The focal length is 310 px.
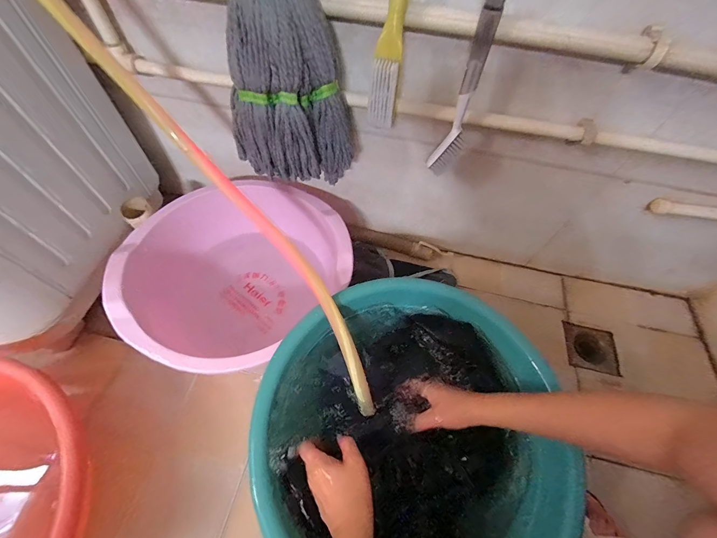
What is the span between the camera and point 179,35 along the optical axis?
485mm

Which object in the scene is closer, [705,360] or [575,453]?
[575,453]

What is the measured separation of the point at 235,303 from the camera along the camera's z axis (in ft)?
2.145

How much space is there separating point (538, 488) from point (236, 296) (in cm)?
60.9

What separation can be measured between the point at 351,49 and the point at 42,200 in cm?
50.9

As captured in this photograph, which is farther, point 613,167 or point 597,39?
point 613,167

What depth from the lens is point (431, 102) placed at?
48.3 cm

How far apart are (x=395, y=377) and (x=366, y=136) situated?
16.79 inches

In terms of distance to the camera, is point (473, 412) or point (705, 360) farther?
point (705, 360)

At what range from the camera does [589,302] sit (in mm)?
744

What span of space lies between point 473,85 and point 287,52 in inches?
9.36

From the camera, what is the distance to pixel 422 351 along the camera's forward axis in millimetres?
503

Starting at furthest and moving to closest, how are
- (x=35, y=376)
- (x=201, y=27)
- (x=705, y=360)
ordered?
(x=705, y=360)
(x=201, y=27)
(x=35, y=376)

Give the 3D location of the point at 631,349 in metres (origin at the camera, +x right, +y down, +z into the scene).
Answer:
(0.612, 0.179, 0.683)

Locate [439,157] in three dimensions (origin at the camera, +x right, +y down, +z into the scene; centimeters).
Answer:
(12.9, -18.0, 49.0)

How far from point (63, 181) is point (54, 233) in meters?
0.082

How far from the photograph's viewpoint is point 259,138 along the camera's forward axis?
45.5 cm

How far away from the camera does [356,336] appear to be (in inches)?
19.90

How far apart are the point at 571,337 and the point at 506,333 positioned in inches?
12.82

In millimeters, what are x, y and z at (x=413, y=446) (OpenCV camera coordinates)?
(78, 253, 435)

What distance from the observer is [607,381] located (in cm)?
64.2

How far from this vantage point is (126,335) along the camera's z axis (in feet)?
1.498

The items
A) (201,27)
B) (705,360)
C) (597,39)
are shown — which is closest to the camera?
(597,39)
